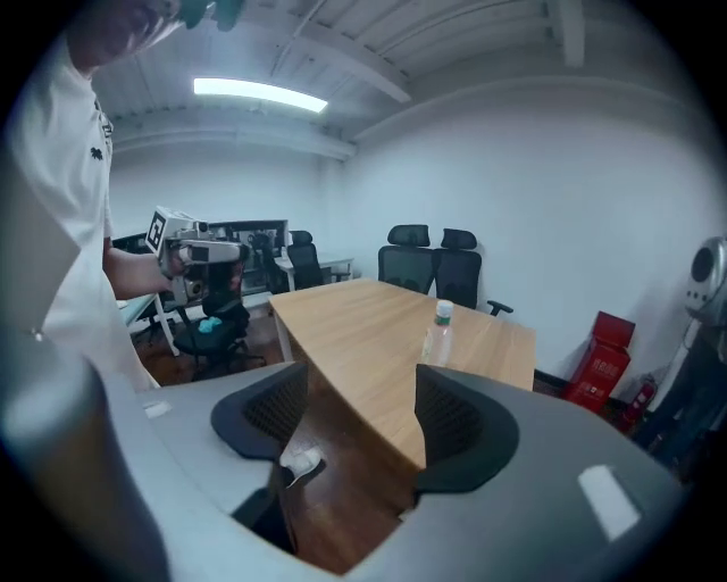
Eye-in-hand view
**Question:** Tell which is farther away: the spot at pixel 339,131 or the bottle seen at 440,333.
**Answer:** The spot at pixel 339,131

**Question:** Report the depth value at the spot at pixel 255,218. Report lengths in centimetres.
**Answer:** Approx. 183 centimetres

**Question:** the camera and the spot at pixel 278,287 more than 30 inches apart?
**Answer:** Yes

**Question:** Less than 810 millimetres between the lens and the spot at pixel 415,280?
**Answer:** No

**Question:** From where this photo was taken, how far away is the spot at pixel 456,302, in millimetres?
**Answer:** Approx. 1160 millimetres

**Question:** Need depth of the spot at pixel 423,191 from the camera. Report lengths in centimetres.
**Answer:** Approx. 130 centimetres

